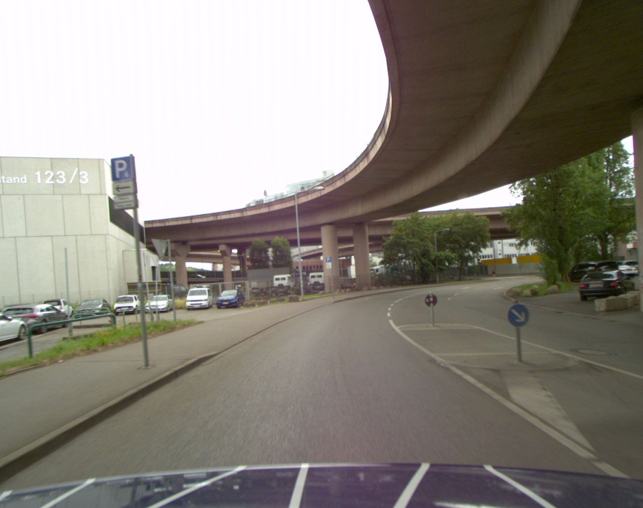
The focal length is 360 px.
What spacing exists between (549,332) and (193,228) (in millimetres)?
61485

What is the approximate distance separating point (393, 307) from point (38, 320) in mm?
18061

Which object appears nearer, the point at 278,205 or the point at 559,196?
the point at 559,196

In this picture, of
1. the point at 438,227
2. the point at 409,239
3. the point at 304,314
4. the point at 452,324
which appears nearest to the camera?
the point at 452,324

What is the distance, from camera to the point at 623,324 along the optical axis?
1153 cm

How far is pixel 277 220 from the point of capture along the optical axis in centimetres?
5335

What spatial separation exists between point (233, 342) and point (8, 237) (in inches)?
1547

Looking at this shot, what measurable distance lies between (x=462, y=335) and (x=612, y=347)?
328 centimetres

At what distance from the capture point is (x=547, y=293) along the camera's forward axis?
2530cm

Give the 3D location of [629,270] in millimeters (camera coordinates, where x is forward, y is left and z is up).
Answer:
(37821, -31207, -1830)

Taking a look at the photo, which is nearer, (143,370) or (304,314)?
(143,370)

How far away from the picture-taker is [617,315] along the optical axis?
13.2m

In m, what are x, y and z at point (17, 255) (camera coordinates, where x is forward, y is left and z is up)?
(35.16, 31.32, -0.15)

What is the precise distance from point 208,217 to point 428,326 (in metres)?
50.0

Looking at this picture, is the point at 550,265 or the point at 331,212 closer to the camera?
the point at 550,265

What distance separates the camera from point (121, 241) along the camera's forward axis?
42.1 m

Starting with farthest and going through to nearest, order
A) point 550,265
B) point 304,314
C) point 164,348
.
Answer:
point 550,265 → point 304,314 → point 164,348

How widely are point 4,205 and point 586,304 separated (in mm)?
48941

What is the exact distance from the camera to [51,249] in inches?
1423

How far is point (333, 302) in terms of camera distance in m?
24.1

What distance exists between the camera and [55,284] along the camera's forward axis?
35.9 metres

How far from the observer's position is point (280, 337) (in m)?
10.5

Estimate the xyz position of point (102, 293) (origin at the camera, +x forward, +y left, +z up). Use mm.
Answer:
(37062, 23796, -4269)
